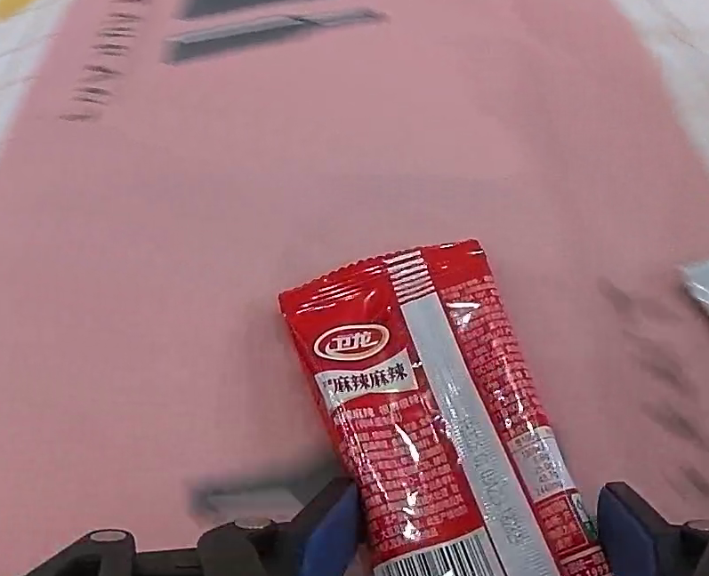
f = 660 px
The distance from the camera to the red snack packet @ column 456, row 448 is 15 centimeters.
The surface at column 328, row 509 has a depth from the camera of 13 centimeters.
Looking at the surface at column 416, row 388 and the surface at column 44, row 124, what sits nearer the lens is the surface at column 416, row 388.
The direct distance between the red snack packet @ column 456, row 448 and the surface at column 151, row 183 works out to 16 centimeters.
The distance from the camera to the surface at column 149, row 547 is 16 centimeters.
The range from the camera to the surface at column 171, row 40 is 30 centimeters.
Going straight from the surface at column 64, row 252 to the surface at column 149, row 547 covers 12 centimeters.
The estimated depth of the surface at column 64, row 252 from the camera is 23 centimeters.
